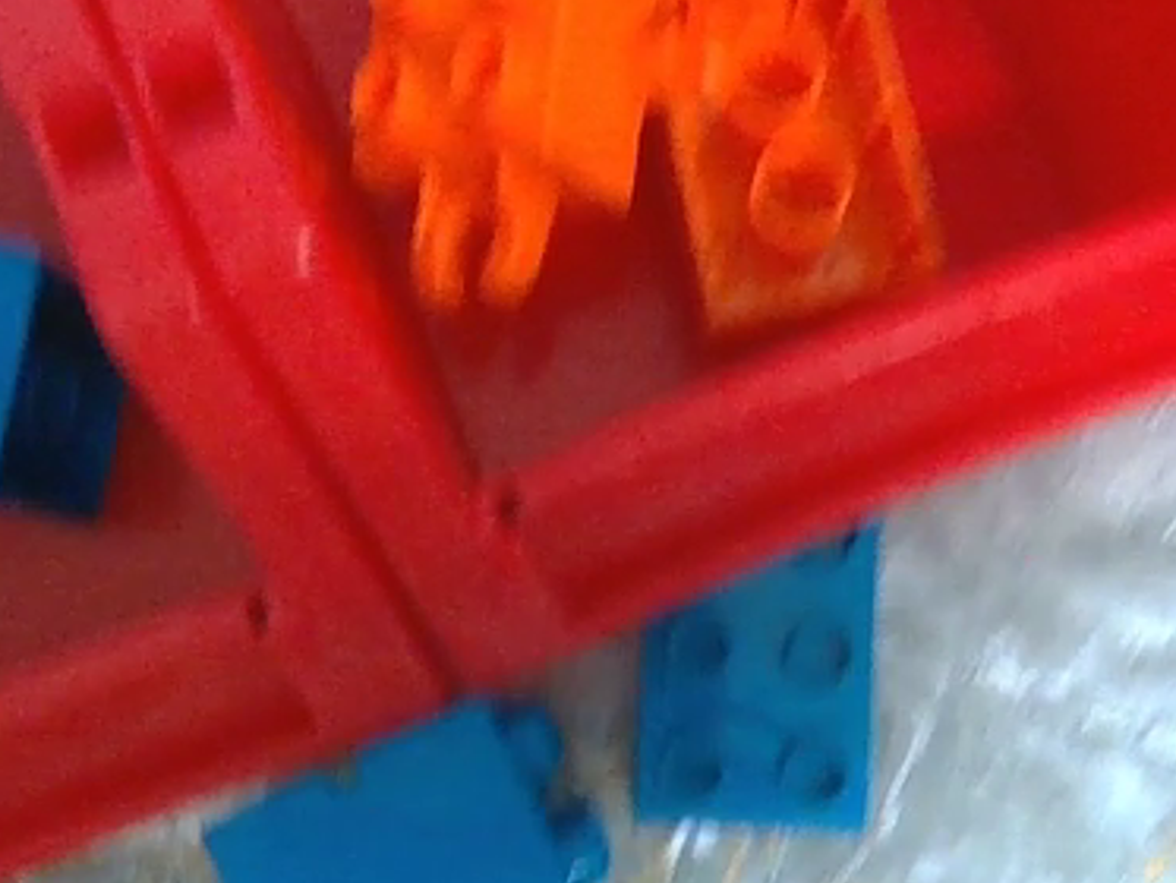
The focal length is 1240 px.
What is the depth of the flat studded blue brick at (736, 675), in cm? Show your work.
Real span ≈ 3.2 cm
Endpoints: (636, 674), (876, 678)
Span in the image = √((876 − 636)² + (678 − 674)²) = 240 px
Distance from the camera = focal length × real span ÷ span in the image = 1240 × 3.2 ÷ 240 = 16.5 cm
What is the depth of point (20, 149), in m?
0.179
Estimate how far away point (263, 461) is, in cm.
11.6
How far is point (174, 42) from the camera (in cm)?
10.5
